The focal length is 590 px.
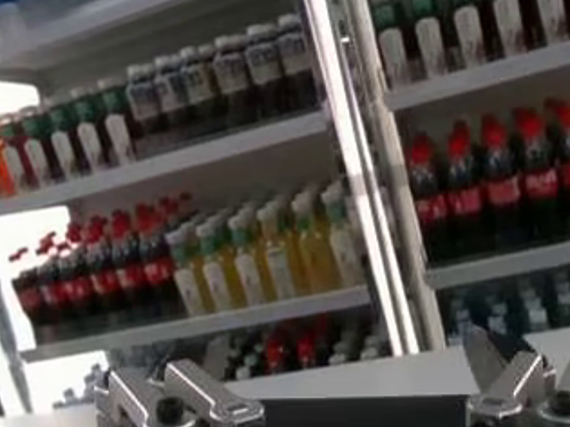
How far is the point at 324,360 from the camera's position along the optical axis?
1.269m

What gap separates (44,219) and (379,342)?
1.226m

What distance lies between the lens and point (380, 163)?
112.3cm

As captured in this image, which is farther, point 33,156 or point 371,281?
point 33,156

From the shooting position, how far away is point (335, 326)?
140.3 cm

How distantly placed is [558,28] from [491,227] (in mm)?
391

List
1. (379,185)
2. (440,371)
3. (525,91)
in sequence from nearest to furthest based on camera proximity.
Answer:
(440,371)
(379,185)
(525,91)

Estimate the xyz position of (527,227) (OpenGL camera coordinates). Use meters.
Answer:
(0.469, -0.026, -1.108)

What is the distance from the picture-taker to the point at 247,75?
49.46 inches

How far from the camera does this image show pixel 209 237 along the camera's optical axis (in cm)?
130.1

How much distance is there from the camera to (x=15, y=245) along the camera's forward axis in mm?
2192

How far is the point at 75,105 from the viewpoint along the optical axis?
1.380 m

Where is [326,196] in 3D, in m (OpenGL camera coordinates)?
(0.088, 0.035, -1.212)

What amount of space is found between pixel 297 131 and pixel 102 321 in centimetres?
64.8

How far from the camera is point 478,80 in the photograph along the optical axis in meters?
1.075

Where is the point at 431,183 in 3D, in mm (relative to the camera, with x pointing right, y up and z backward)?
(287, 58, -1135)

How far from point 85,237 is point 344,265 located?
2.115 ft

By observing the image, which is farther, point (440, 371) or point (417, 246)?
point (417, 246)

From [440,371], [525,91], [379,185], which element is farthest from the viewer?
[525,91]

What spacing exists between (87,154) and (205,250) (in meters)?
0.357

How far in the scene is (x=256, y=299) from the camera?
1.282 m

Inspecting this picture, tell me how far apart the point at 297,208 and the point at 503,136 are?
0.434 metres

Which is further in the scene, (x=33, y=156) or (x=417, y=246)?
(x=33, y=156)
